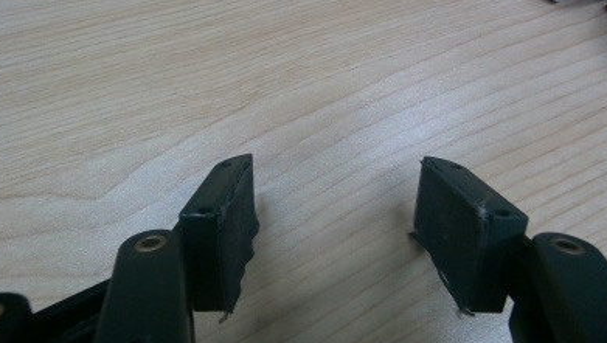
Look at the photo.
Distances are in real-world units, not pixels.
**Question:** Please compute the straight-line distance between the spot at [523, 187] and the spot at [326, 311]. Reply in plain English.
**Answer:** Best guess: 77 mm.

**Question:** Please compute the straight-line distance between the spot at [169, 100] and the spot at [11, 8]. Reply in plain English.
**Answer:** Best guess: 88 mm.

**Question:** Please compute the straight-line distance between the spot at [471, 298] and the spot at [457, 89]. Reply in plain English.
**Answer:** Best guess: 83 mm.

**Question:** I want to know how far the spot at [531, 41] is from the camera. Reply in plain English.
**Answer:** It's about 137 mm away.

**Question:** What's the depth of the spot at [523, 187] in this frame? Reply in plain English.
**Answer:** Around 111 mm.

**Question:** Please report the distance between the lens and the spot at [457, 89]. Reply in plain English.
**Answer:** About 127 mm from the camera.

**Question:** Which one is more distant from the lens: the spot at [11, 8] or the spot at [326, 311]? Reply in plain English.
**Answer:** The more distant is the spot at [11, 8].

